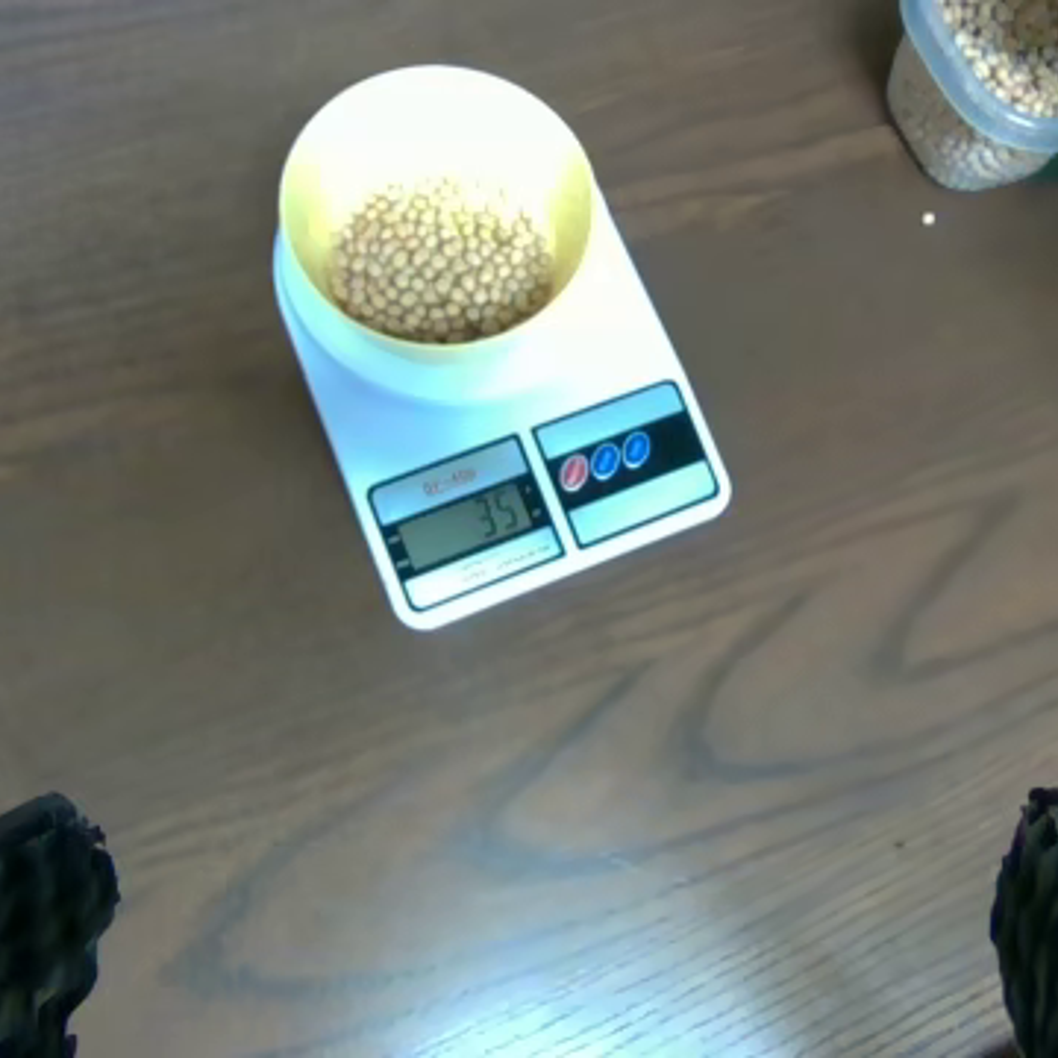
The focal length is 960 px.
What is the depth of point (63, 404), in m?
0.405
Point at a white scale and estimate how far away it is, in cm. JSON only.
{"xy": [512, 486], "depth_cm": 39.7}
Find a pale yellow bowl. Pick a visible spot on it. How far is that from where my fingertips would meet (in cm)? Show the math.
Where the fingertips would meet: at (553, 868), depth ≈ 9.5 cm
Pale yellow bowl: at (427, 121), depth ≈ 38.0 cm
Forward = object depth - fingertip depth = 38.0 - 9.5 = 28.5 cm
Right of the fingertips ≈ -5.3 cm
Down from the fingertips ≈ -19.6 cm
Total distance = sqrt(forward^2 + right^2 + down^2) = sqrt(28.5^2 + (-5.3)^2 + (-19.6)^2) = 35.0 cm
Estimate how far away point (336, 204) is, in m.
0.384
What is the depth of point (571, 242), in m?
0.375
